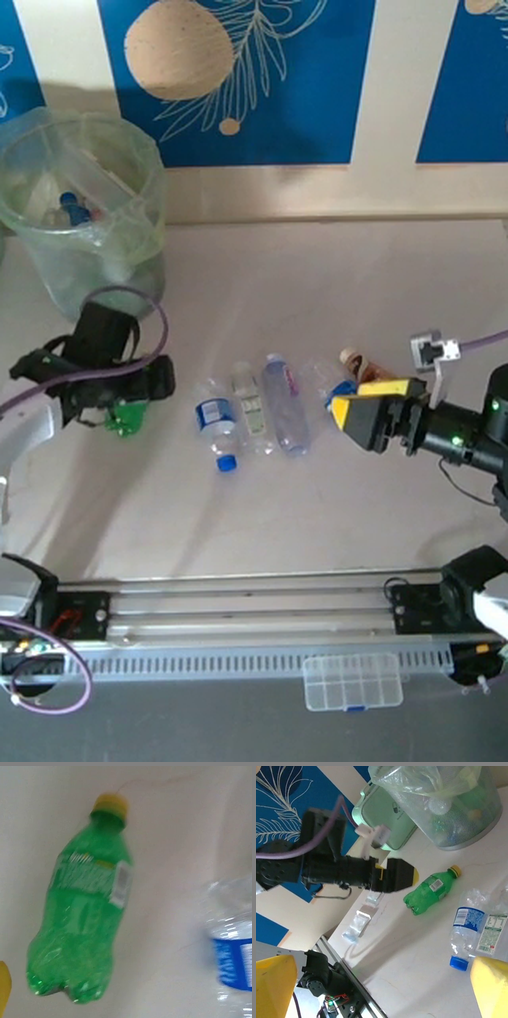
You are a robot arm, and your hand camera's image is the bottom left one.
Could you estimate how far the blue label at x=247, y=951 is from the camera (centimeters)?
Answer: 18.4
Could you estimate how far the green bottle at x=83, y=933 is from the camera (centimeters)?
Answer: 16.1
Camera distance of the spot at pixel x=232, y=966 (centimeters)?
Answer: 19.3
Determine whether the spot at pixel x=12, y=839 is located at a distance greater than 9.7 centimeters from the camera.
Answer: Yes
